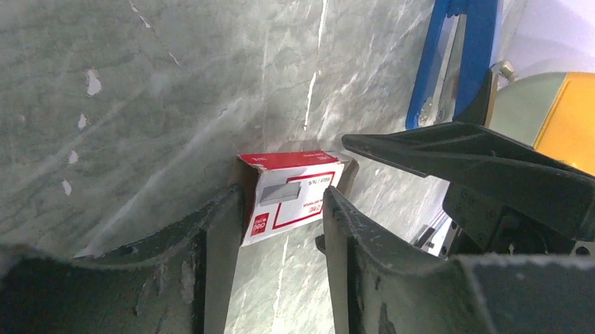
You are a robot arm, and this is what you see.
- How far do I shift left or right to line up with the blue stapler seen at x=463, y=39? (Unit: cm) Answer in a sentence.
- The TCP must translate sideways to align with the blue stapler seen at x=463, y=39, by 13.3 centimeters right.
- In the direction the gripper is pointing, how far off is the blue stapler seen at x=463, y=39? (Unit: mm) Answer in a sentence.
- To be level with the blue stapler seen at x=463, y=39, the gripper must still advance 145 millimeters.
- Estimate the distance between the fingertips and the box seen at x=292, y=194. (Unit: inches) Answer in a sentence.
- The box seen at x=292, y=194 is located 0.5 inches from the end effector's fingertips.
